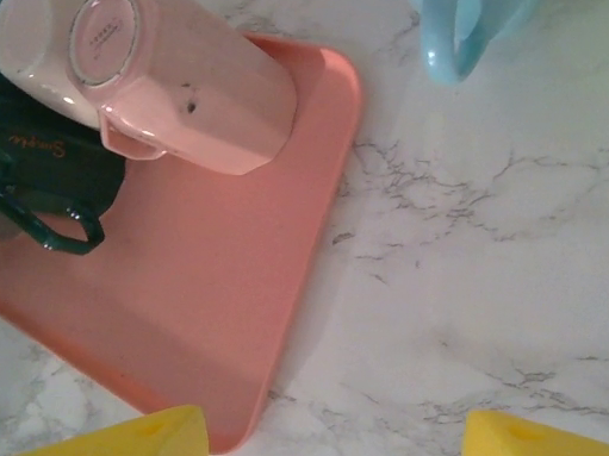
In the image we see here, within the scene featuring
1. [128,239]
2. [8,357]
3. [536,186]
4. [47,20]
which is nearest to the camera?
[536,186]

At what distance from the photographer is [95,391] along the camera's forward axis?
0.367 metres

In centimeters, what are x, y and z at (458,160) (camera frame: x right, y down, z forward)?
(8.6, -3.8, 25.8)

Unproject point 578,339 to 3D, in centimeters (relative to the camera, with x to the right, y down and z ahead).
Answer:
(13.6, 5.5, 22.1)

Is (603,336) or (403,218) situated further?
(403,218)

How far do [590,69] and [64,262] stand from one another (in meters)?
0.392

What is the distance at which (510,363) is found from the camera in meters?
0.234

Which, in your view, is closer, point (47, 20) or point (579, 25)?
point (579, 25)

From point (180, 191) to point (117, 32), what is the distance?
5.34 inches

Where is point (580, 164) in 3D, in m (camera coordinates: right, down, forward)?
(0.139, -0.032, 0.229)

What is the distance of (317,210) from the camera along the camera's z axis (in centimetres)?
29.0

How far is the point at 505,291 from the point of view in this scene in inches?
9.41

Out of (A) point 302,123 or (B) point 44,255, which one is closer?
(A) point 302,123

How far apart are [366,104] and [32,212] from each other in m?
0.249

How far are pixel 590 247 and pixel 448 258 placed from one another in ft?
0.230

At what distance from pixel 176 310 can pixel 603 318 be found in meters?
0.264

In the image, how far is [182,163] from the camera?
345 mm

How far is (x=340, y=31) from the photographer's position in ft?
0.983

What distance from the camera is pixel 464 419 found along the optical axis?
0.241m

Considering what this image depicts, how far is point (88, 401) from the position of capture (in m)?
0.370

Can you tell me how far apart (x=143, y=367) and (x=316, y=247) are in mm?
163

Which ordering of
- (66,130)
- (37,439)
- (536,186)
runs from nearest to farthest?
(536,186) < (66,130) < (37,439)

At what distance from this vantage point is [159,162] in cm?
35.6
